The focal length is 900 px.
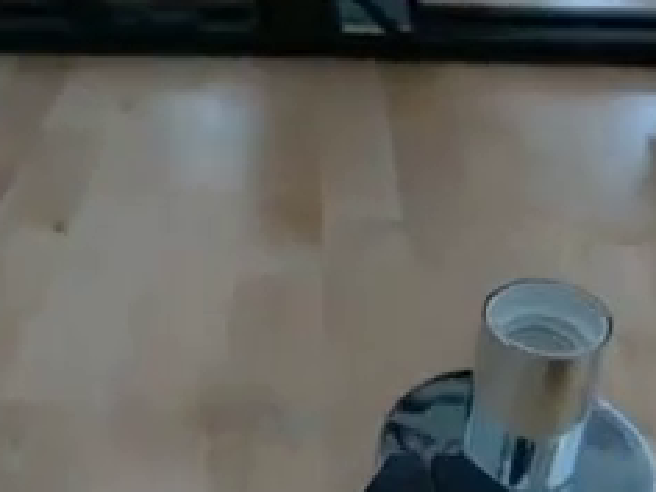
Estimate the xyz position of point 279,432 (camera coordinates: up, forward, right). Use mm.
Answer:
(-73, 347, -19)

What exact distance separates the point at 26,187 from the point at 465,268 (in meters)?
0.245

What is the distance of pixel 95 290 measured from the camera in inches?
16.67

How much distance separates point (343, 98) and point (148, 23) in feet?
0.528

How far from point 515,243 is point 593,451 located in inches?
6.78

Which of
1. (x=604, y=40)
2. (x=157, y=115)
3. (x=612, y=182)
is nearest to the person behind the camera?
(x=612, y=182)

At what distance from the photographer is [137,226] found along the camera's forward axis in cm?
47.3

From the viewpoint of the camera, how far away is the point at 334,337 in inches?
15.64

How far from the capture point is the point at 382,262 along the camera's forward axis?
1.472 feet

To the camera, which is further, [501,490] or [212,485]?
[212,485]

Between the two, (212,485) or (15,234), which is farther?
(15,234)

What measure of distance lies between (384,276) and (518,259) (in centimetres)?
7.0

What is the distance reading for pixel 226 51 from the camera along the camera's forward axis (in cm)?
67.7

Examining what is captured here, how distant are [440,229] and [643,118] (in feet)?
0.694

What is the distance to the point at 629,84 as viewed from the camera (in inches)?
25.70

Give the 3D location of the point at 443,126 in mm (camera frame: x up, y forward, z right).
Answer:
(75, 586, 74)

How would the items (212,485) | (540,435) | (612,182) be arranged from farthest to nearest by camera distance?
1. (612,182)
2. (212,485)
3. (540,435)

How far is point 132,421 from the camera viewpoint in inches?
13.74

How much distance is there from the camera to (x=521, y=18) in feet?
2.318

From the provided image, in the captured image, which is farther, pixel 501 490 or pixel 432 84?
pixel 432 84

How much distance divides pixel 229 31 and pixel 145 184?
0.203 meters

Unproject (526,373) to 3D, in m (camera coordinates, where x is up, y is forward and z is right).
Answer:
(-0.039, 0.271, 0.060)

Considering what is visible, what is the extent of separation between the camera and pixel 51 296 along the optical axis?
41.8 centimetres
